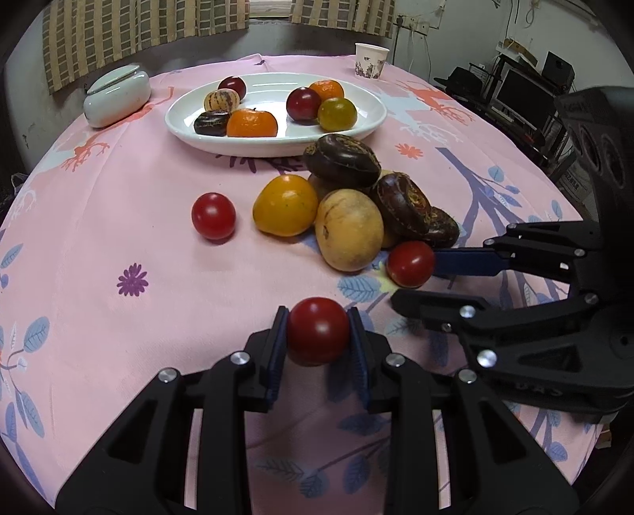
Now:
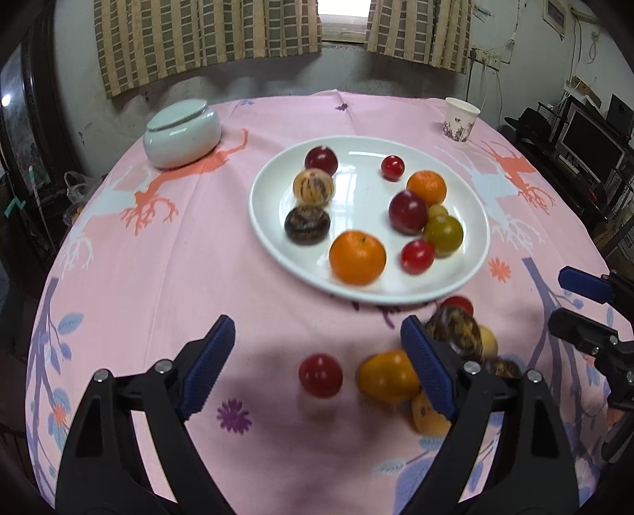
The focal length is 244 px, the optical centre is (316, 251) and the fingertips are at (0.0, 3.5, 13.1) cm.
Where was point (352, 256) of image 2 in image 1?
[244, 120]
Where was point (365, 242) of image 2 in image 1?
[255, 111]
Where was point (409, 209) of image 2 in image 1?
[302, 99]
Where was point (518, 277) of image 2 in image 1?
[433, 158]
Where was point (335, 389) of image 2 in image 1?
[228, 228]
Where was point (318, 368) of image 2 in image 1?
[208, 203]
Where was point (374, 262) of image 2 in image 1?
[264, 124]
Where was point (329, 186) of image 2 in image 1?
[234, 96]
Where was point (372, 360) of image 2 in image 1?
[264, 191]
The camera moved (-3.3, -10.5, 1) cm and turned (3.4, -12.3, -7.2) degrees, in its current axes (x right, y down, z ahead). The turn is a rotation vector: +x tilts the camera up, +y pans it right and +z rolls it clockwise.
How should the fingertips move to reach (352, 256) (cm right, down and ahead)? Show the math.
Match in image 1: (244, 120)
Lens distortion: too large to triangulate
Depth by eye ≈ 17.7 cm
Right of the camera = (x - centre x) * depth / focal length = (352 - 316) * 17.7 / 244 = 2.6 cm
Down from the camera = (y - centre y) * depth / focal length = (256 - 251) * 17.7 / 244 = 0.4 cm
Offset = (right, down, depth) - fingertips = (2.6, 0.4, 17.7) - (0.0, 3.5, 13.1) = (2.6, -3.1, 4.6) cm
If I closed now, would that point be between the fingertips? no
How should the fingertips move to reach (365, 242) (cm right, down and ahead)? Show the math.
Match in image 1: (255, 111)
Lens distortion: too large to triangulate
Depth by eye ≈ 18.1 cm
Right of the camera = (x - centre x) * depth / focal length = (365 - 316) * 18.1 / 244 = 3.6 cm
Down from the camera = (y - centre y) * depth / focal length = (242 - 251) * 18.1 / 244 = -0.7 cm
Offset = (right, down, depth) - fingertips = (3.6, -0.7, 18.1) - (0.0, 3.5, 13.1) = (3.6, -4.2, 5.0) cm
If I closed now, would that point be between the fingertips? no
